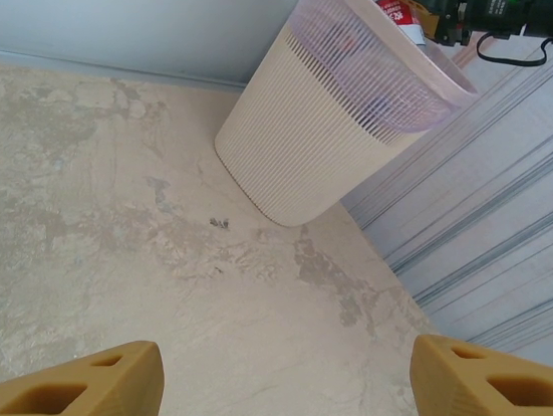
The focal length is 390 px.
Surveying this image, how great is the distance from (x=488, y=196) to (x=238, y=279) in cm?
47.2

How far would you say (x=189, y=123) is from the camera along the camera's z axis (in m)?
0.613

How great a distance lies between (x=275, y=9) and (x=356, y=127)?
458 mm

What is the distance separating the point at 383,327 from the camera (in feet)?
1.945

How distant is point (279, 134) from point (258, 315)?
0.738 feet

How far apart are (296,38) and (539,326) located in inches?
24.14

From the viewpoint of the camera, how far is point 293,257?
1.847 feet

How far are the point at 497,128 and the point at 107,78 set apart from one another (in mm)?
621

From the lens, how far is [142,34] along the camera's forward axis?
65.7 centimetres

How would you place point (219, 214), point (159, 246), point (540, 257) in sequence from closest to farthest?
point (159, 246)
point (219, 214)
point (540, 257)

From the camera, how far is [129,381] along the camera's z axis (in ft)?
0.251

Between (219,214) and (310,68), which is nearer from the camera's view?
(310,68)

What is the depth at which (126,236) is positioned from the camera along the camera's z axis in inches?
16.24

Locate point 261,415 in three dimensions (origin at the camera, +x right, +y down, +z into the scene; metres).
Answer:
(-0.015, 0.203, 0.379)

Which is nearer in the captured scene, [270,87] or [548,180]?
[270,87]

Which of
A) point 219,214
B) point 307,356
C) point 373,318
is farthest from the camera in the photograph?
point 373,318

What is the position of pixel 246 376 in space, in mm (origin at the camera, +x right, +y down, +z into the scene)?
(-30, 171, 396)

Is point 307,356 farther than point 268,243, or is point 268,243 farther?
point 268,243

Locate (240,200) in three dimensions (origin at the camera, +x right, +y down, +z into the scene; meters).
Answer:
(-0.052, -0.011, 0.571)

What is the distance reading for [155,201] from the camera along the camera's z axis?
1.534ft

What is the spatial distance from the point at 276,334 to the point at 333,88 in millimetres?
286

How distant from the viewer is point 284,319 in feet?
1.564

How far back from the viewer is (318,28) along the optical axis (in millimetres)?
426
